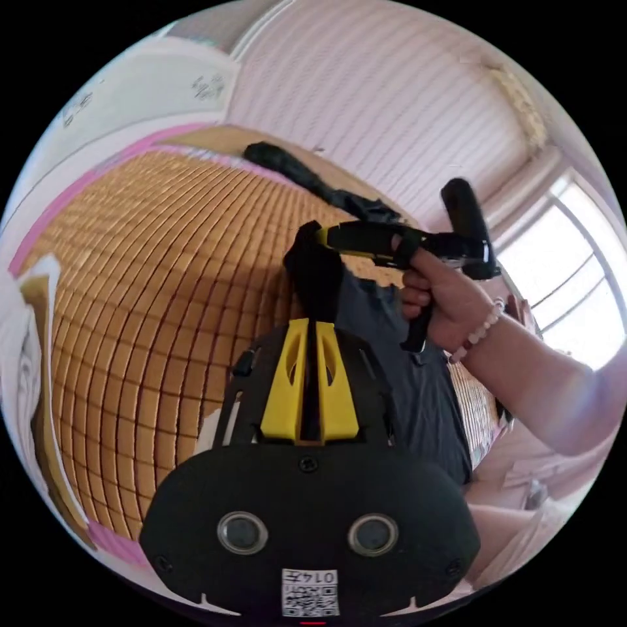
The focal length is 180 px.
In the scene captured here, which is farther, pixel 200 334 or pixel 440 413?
pixel 440 413

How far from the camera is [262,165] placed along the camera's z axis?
55.1 centimetres

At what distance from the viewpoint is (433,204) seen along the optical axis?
5.218ft

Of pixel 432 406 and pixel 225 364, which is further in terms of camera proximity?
pixel 432 406

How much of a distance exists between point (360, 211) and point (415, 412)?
76.6 cm

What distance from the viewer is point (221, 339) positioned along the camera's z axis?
0.241 m

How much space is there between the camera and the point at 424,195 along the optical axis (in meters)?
1.519

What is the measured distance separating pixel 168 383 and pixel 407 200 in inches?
90.67

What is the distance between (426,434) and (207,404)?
44.4cm

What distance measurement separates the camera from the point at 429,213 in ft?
5.597

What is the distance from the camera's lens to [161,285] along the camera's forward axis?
0.734 ft

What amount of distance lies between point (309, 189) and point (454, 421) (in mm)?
961

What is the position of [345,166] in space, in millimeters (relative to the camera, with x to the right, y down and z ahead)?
(274, -1402, 1320)

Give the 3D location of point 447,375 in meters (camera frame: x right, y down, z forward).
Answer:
(0.427, 0.181, 0.491)

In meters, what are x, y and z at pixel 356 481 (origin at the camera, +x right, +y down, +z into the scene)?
(0.012, 0.047, 0.041)

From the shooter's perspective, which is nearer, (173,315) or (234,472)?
(234,472)

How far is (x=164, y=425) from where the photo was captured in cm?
15.1

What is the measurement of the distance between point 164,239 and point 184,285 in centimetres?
12.1

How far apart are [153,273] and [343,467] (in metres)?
0.346

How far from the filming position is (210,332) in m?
0.237

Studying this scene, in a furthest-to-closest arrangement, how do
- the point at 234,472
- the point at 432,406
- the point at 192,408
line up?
1. the point at 432,406
2. the point at 192,408
3. the point at 234,472

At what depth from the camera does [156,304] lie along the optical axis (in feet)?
0.686

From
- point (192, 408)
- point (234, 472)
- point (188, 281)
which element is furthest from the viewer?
point (188, 281)
